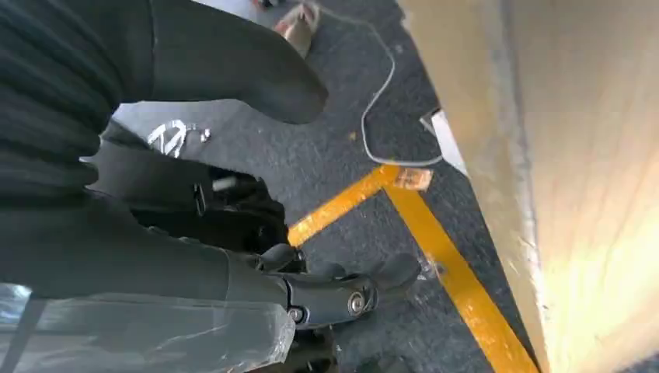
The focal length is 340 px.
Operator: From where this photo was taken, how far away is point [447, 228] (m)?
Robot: 0.631 meters
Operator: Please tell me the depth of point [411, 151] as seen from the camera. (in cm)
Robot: 74.3 centimeters
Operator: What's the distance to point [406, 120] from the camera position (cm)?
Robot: 78.7 centimeters
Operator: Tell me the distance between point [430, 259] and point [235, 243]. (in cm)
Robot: 39.0 centimeters
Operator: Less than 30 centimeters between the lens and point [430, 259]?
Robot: No
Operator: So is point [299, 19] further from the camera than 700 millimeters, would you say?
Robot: Yes
